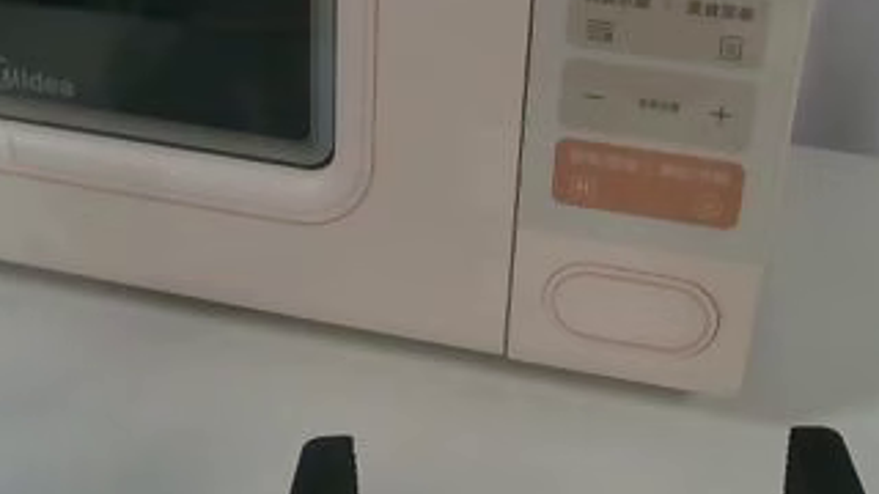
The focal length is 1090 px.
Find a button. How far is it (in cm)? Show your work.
Pixel: (622, 306)
Opposite edges: (545, 292), (715, 324)
Size in pixels = √((715 − 545)² + (324 − 292)²) = 173 px
Physical size ≈ 5.7 cm
Distance from the camera = focal length × physical size ÷ size in pixels = 1090 × 5.7 ÷ 173 = 35.9 cm
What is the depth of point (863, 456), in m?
0.362
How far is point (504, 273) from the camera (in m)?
0.362
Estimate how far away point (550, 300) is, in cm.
36.2
